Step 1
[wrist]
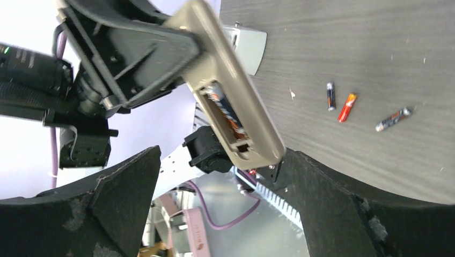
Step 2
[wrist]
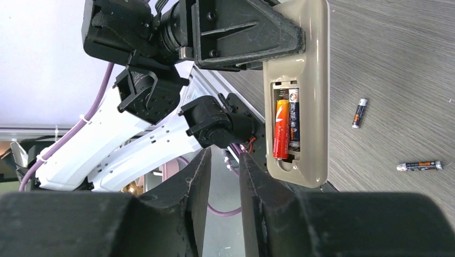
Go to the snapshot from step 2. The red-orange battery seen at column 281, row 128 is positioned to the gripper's right.
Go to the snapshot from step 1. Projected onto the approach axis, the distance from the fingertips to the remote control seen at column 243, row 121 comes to 29 millimetres.
